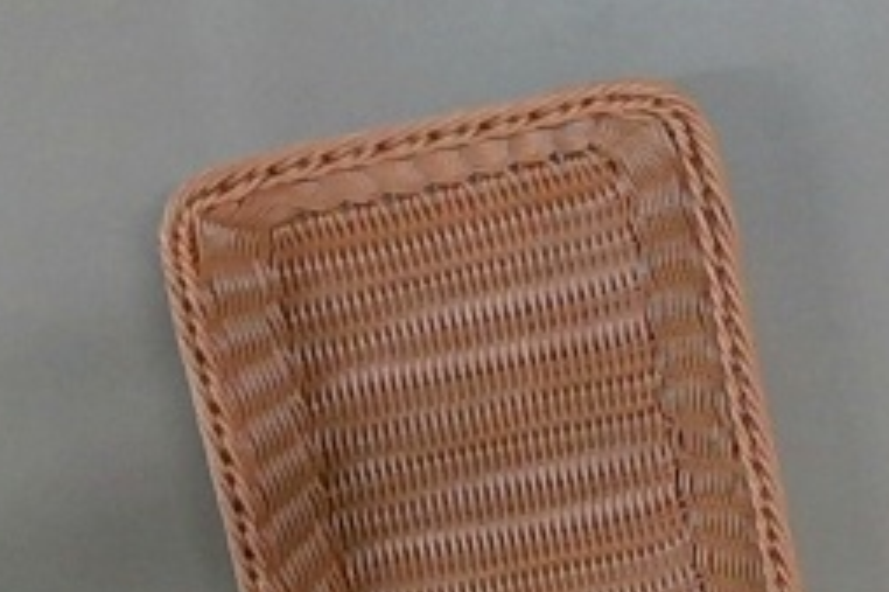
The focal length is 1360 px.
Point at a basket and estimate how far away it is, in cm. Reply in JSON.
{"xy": [463, 331], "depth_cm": 65.1}
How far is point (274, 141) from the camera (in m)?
0.644
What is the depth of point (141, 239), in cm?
64.9
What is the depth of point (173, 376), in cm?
65.5
